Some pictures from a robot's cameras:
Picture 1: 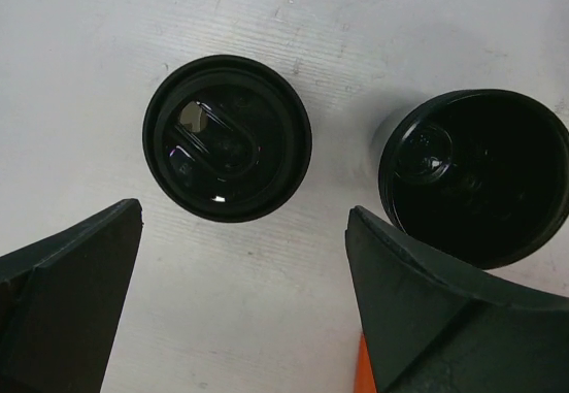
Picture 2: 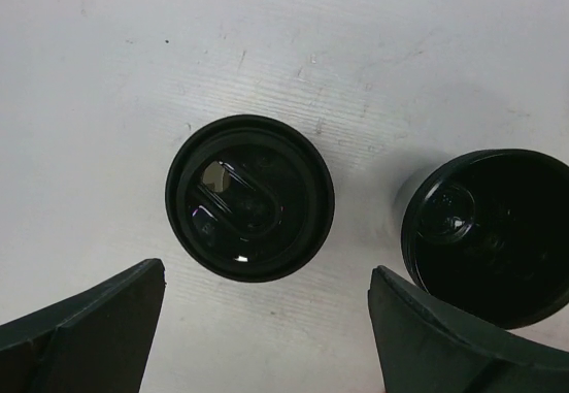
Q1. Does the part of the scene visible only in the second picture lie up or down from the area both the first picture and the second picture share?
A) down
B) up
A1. B

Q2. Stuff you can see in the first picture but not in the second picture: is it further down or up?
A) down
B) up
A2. A

